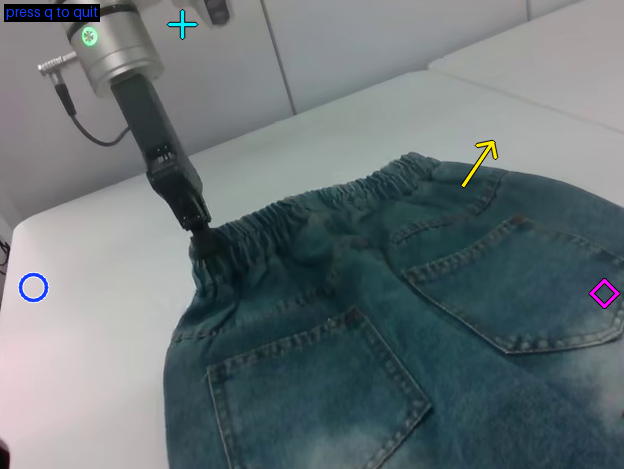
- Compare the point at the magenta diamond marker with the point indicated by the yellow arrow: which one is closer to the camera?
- Closer: the point at the magenta diamond marker
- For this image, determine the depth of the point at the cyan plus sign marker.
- Looks like 0.761 meters.
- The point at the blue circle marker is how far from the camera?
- It's about 0.632 meters away.
